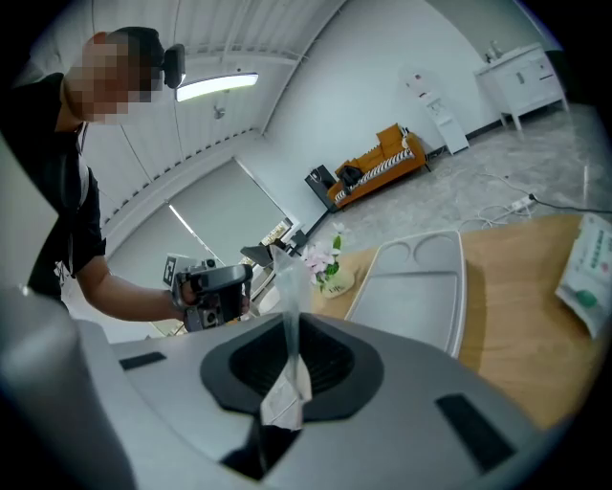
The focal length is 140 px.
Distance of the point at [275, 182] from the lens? Approx. 334.1 centimetres
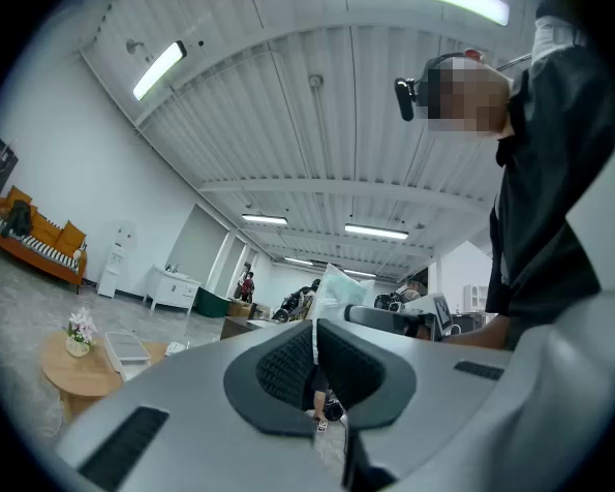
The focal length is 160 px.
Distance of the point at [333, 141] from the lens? Approx. 174.0 centimetres
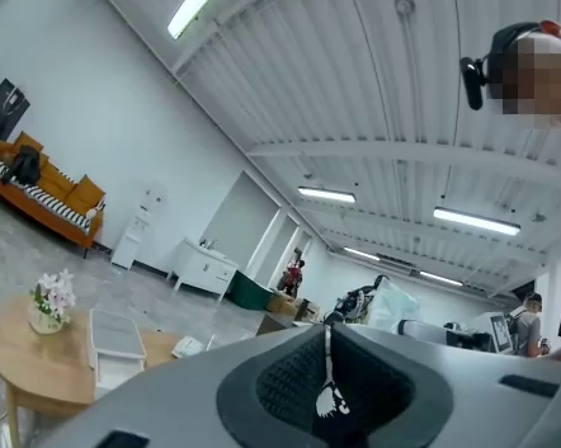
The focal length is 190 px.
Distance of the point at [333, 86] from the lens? Approx. 180.3 centimetres
